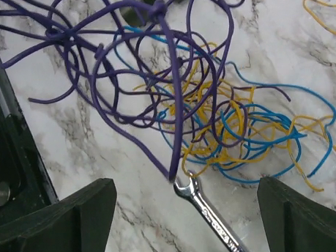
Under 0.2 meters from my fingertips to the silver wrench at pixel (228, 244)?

yes

